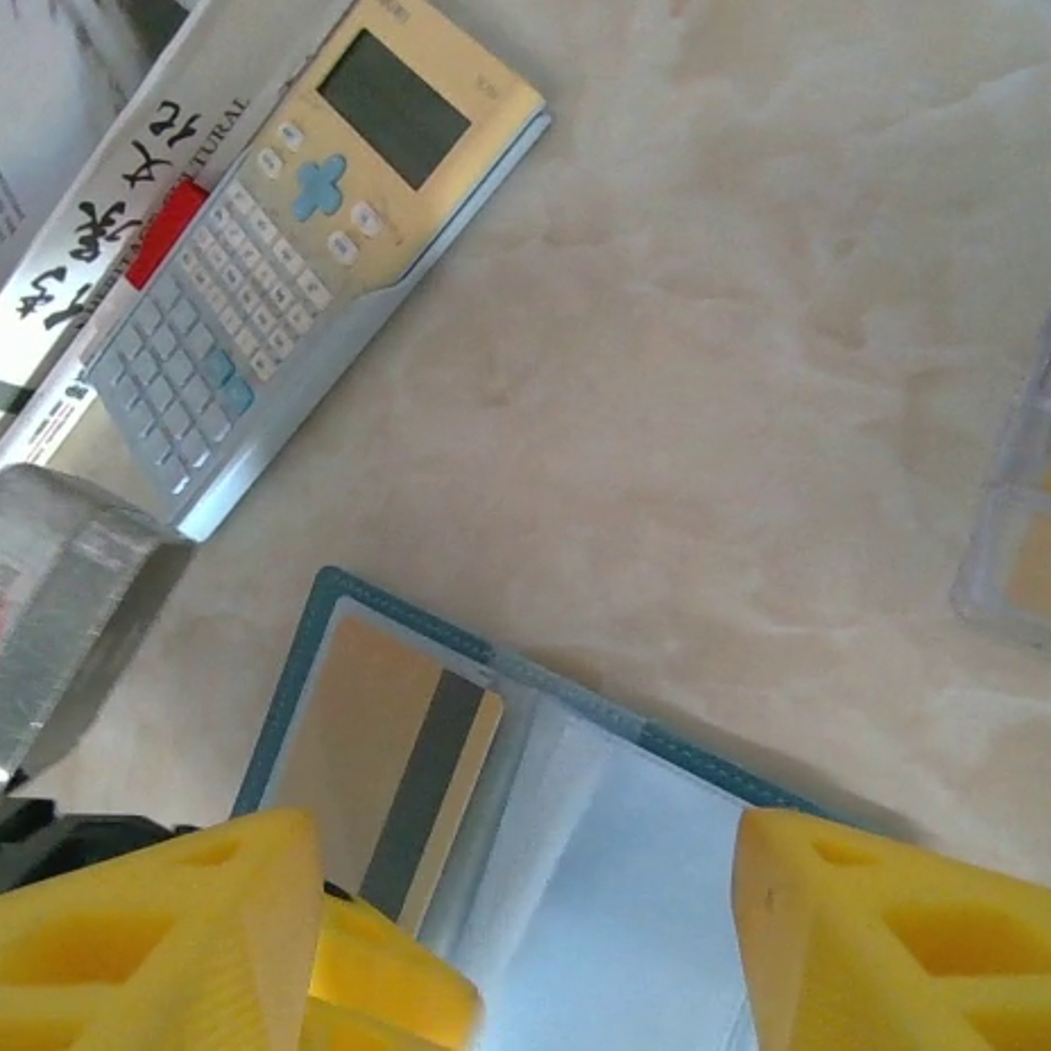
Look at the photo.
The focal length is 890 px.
Lengthwise, the silver-gold pocket calculator at (286,236) comes in at around fifteen centimetres.
